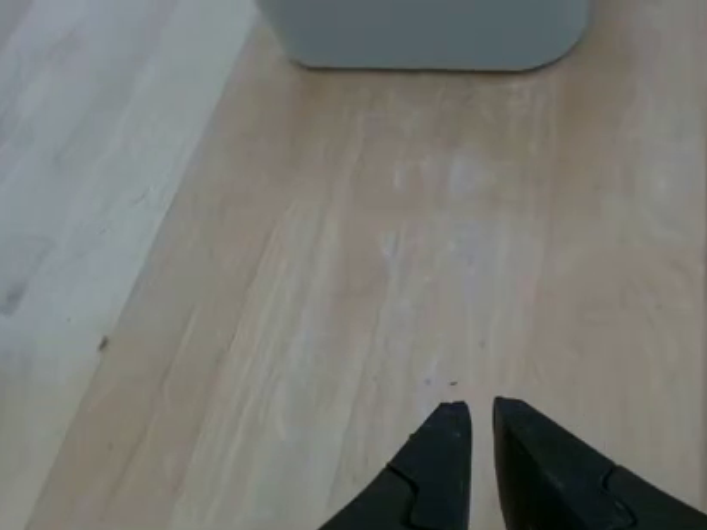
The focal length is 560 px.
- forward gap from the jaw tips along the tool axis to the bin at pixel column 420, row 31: 12.0 centimeters.
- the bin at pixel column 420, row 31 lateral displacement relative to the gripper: Left by 1.2 centimeters.
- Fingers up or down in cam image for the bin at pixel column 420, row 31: Up.
